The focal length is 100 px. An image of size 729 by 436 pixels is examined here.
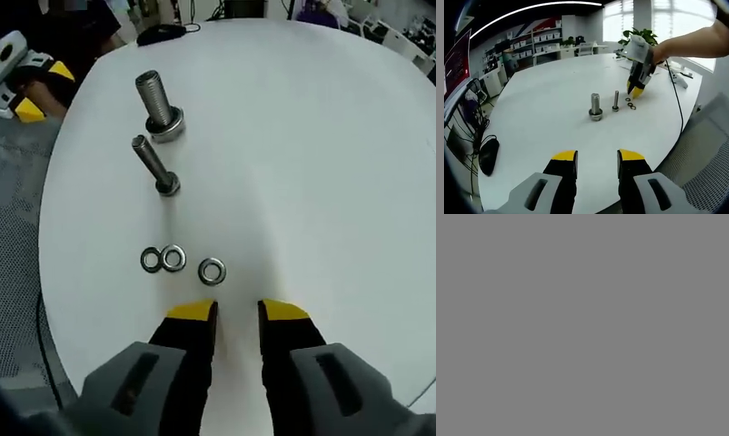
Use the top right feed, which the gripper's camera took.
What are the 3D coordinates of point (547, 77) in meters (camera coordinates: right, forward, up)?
(-0.245, 0.583, 0.181)

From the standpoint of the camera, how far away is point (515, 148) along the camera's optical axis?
199mm

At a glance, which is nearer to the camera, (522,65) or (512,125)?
(512,125)

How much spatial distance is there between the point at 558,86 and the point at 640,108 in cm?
34.9

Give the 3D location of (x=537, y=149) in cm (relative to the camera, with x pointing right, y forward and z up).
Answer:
(-11.4, 20.2, -9.5)

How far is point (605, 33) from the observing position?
11.253ft

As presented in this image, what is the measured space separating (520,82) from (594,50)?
3087mm

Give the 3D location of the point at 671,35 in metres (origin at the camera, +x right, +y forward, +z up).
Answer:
(1.787, 1.235, 1.550)

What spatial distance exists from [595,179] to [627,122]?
160mm

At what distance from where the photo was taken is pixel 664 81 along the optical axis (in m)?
0.464

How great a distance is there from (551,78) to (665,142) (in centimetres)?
58.8

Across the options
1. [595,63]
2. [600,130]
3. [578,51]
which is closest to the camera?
[600,130]

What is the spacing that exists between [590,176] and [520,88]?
558 millimetres

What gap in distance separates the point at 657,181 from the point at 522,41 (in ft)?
19.118

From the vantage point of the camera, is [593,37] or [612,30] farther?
[593,37]

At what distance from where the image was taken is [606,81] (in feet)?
1.525

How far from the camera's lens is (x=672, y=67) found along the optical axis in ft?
2.666

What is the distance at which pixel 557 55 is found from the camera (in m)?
3.069

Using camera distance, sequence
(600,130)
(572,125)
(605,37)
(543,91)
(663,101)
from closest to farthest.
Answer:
(600,130)
(572,125)
(663,101)
(543,91)
(605,37)

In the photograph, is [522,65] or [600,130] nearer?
[600,130]

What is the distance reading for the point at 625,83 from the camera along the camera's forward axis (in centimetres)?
43.5

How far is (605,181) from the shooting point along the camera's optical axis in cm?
14.1

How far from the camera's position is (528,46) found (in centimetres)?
384.4
